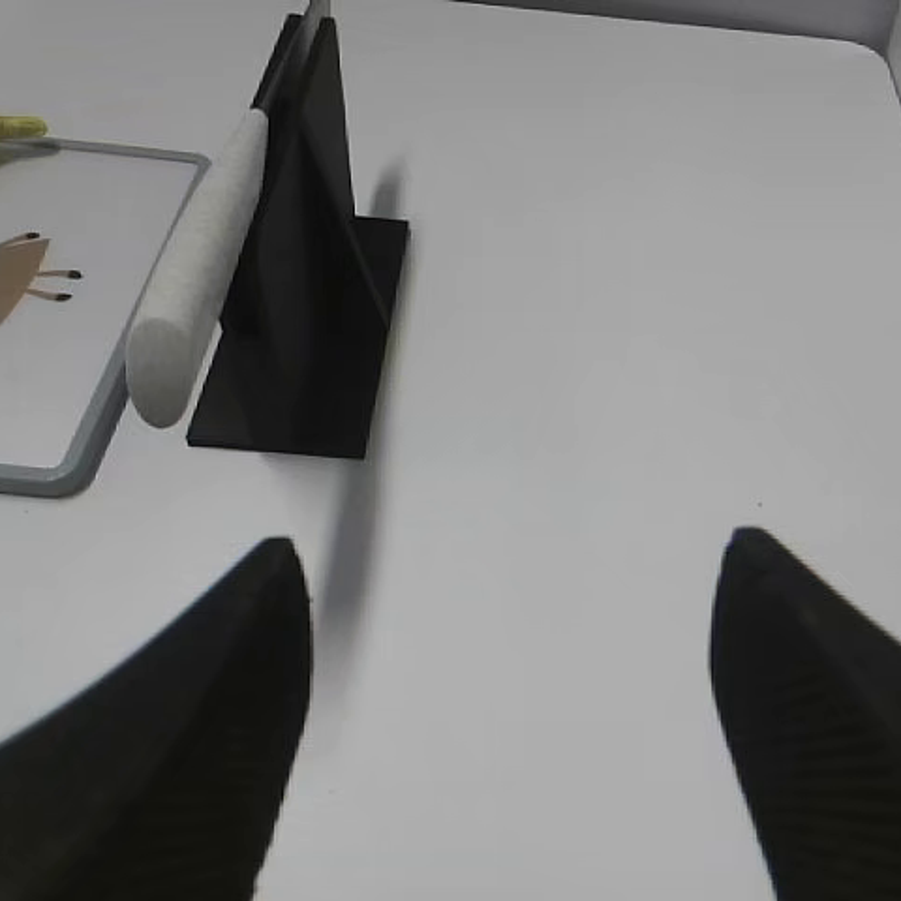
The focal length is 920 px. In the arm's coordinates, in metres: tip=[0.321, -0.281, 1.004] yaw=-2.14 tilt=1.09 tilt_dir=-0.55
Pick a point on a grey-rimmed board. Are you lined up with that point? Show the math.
Grey-rimmed board: at (45, 233)
Where the gripper would land, going straight down: below the picture
Gap right in the picture: about -0.236 m
Gap up in the picture: about 0.310 m
Picture right, in the arm's axes = (cos(yaw), sin(yaw)) = (cos(-2.14), sin(-2.14)) = (-0.539, -0.842)
Picture up, in the arm's axes = (-sin(yaw), cos(yaw)) = (0.842, -0.539)
Move = gap right * picture right + gap up * picture up = -0.236 * (-0.539, -0.842) + 0.310 * (0.842, -0.539) = (0.388, 0.032) m
Target = tip + move = (0.321, -0.281) + (0.388, 0.032) = (0.709, -0.249) m
Length of the move = sqrt(0.388^2 + 0.032^2) = 0.389 m
Lined up (within 0.02 m)? 0.389 >= 0.02, so no
